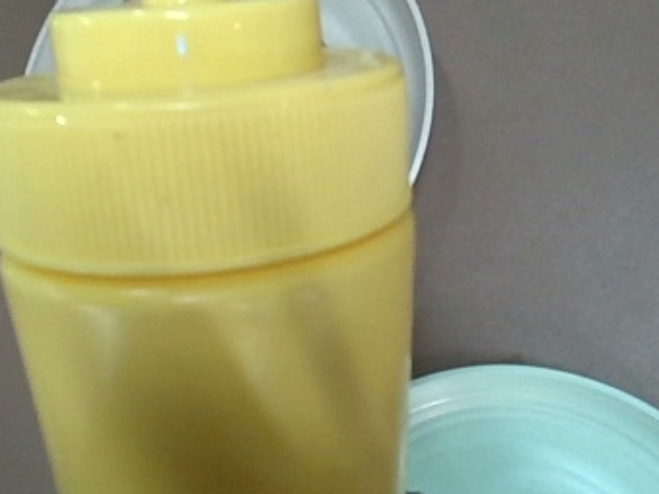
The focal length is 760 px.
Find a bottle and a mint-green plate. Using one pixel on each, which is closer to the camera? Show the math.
Bottle: pixel (201, 191), depth ≈ 7.9 cm
Mint-green plate: pixel (564, 487), depth ≈ 29.3 cm
Compare the depths: 7.9 < 29.3
Answer: bottle
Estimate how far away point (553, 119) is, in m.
0.318
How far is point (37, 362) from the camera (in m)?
0.094
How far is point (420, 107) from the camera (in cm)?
31.3
